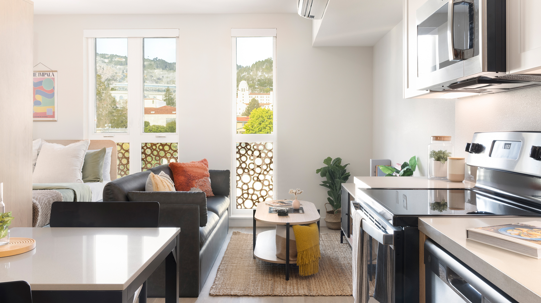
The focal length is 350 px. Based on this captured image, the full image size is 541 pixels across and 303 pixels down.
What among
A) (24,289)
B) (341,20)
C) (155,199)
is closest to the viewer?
(24,289)

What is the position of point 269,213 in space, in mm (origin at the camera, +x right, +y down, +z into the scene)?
(-8, 532, 3045)

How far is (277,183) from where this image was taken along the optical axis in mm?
4506

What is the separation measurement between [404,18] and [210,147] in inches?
118

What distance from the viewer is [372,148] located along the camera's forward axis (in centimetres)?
443

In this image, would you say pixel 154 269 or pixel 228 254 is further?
pixel 228 254

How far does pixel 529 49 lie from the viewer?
3.59 feet

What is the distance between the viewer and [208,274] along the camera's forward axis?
9.68 feet

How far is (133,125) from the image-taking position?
462 centimetres

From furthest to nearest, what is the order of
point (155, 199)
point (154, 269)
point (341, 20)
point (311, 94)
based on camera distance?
point (311, 94) > point (341, 20) > point (155, 199) > point (154, 269)

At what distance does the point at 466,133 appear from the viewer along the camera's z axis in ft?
6.73

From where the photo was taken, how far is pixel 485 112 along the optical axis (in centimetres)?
184

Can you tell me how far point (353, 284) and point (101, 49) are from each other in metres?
4.39

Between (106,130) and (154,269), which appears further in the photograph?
(106,130)

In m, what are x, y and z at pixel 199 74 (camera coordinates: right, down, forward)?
(-0.90, -0.98, 4.47)

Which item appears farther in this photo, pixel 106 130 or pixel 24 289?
pixel 106 130

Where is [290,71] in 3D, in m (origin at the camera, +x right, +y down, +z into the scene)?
(0.26, -1.02, 4.42)

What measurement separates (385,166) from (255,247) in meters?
1.38

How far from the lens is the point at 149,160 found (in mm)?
4649

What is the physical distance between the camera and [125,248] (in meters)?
1.28

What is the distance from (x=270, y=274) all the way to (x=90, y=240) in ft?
5.88

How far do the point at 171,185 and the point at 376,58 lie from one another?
2.80m

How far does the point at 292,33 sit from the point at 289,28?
7 centimetres
